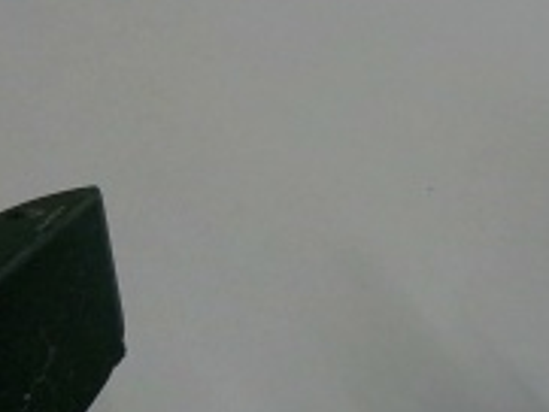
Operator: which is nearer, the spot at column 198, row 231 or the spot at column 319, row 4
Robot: spot at column 198, row 231
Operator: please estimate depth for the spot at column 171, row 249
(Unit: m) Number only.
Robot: 0.191
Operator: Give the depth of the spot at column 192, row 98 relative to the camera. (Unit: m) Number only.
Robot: 0.232
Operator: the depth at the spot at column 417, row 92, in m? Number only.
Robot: 0.211
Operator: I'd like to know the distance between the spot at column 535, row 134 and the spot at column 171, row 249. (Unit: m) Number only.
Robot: 0.111
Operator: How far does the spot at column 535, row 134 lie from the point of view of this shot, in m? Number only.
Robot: 0.189
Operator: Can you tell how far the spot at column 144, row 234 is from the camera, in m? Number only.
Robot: 0.196
